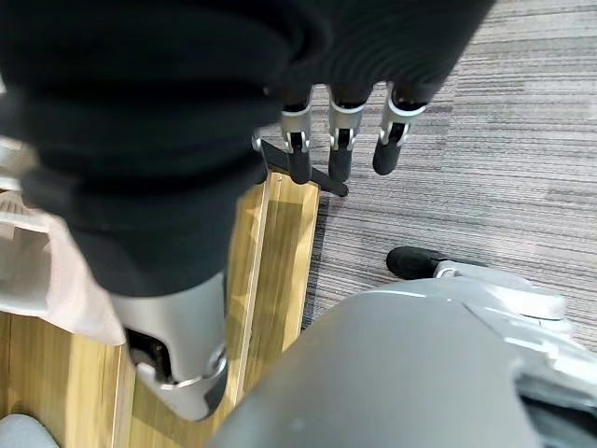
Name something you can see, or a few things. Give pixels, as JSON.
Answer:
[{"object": "wooden board", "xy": [270, 271]}]

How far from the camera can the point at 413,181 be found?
0.556 m

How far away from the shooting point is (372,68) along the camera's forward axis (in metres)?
0.063

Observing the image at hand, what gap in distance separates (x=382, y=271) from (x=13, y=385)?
0.582 metres

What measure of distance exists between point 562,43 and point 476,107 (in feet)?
0.505

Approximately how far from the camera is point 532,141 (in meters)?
0.481

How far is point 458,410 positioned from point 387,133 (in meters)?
0.127

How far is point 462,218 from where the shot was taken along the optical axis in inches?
20.64

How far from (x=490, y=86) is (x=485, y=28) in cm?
10.4

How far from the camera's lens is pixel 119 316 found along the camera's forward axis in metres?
0.060

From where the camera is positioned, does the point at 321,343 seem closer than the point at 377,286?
Yes

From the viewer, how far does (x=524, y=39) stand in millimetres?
480

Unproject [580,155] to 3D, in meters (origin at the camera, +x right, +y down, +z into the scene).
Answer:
(0.467, -0.135, 0.455)

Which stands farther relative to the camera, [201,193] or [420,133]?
[420,133]

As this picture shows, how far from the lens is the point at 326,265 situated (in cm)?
63.7

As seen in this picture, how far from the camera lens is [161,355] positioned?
0.217 feet

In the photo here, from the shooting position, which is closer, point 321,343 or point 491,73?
point 321,343

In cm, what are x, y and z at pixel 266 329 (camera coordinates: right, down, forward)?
(-3.9, 17.7, 57.7)
